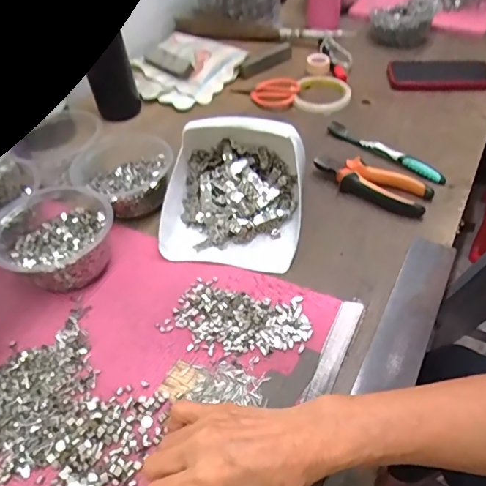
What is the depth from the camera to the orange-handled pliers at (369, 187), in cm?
58.3
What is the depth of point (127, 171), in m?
0.546
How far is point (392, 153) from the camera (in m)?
0.628
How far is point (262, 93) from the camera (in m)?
0.722
